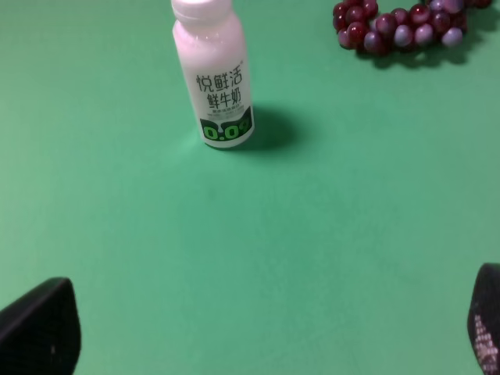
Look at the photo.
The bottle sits 24 centimeters from the gripper's fingertips.
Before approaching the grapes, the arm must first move 13 centimeters right and 5 centimeters up.
